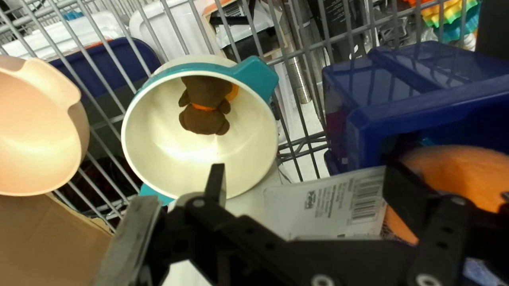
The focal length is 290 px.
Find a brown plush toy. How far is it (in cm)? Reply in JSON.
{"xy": [202, 118], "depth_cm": 25.0}
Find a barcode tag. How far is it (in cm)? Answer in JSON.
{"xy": [331, 207], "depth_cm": 16.6}
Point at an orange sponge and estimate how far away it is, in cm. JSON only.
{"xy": [463, 170], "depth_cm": 15.3}
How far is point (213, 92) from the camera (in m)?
0.242
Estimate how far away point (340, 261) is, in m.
0.083
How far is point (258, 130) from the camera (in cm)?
26.5
